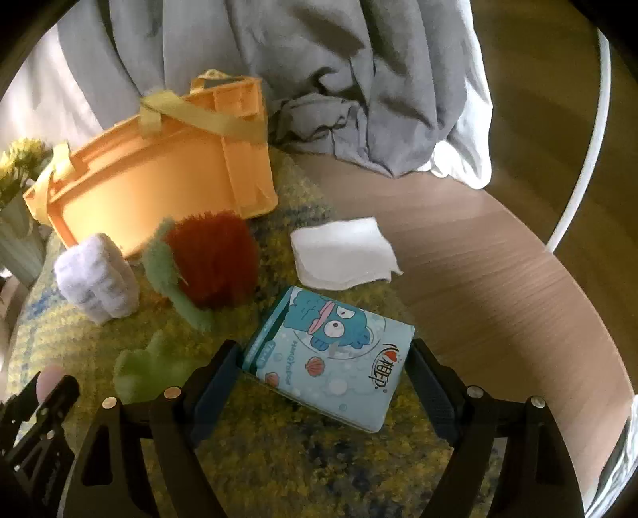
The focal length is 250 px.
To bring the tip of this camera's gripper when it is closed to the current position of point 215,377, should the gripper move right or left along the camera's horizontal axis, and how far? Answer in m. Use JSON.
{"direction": "left", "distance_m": 0.042}

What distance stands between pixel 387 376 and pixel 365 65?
392mm

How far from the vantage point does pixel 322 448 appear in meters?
0.11

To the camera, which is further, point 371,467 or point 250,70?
point 250,70

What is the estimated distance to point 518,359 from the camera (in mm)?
135

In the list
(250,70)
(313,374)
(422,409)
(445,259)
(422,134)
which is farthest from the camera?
(250,70)

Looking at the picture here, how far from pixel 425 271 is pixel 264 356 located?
0.15m

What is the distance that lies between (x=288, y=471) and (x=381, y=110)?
0.41 meters

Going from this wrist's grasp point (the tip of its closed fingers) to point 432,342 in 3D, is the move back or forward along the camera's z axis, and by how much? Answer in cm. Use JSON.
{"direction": "forward", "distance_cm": 2.3}

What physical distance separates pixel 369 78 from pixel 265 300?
0.35 metres

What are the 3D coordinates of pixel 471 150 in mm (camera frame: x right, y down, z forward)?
(228, -190, 291)

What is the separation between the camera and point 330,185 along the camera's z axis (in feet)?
1.00

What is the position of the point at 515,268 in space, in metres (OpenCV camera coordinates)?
(0.203, -0.006, 0.200)

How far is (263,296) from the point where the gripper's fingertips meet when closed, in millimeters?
71

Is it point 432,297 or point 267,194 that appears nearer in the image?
point 432,297

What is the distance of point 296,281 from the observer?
18.9 cm

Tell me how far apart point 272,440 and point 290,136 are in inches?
17.00

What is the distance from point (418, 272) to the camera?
199 millimetres

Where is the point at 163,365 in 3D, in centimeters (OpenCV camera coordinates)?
(-8.2, 4.7, 10.1)

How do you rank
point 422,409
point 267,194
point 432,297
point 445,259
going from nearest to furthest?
1. point 422,409
2. point 432,297
3. point 445,259
4. point 267,194

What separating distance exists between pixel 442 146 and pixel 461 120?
5.6 cm

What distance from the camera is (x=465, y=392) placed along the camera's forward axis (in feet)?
0.22

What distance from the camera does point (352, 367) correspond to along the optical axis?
9.7cm

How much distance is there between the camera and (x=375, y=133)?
322 millimetres

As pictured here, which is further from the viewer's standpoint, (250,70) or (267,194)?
(250,70)

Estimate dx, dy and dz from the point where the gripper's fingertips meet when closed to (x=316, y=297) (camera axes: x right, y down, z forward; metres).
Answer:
(-0.004, -0.025, -0.011)

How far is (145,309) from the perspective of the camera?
0.17 m
